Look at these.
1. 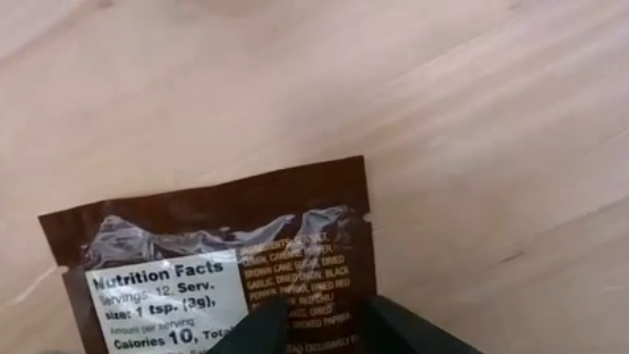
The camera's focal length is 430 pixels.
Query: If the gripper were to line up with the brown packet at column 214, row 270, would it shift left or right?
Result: left
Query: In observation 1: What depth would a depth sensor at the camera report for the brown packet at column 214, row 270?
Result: about 10.3 cm
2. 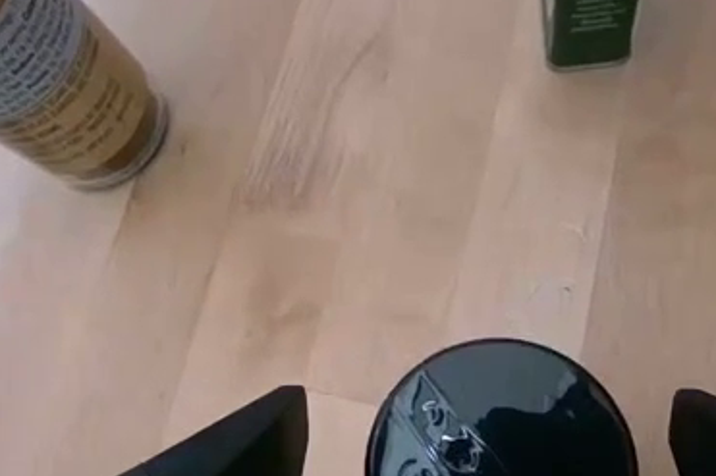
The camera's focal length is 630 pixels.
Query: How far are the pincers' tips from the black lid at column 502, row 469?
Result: about 1.2 cm
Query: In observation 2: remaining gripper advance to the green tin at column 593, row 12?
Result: about 13.6 cm
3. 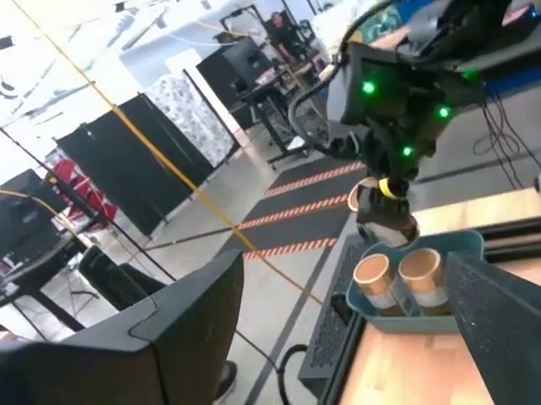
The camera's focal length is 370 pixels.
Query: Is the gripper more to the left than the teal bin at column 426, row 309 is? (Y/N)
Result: Y
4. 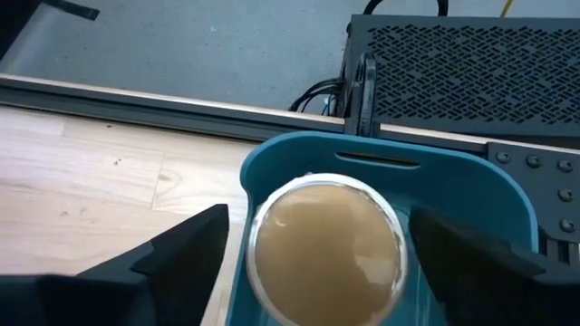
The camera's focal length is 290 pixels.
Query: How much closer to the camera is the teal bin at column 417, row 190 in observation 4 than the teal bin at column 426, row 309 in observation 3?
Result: 31.7 cm
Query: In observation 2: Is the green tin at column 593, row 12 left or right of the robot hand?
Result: right
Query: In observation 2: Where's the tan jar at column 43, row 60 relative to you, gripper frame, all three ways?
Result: left: 13.4 cm, then up: 6.5 cm, then forward: 11.5 cm
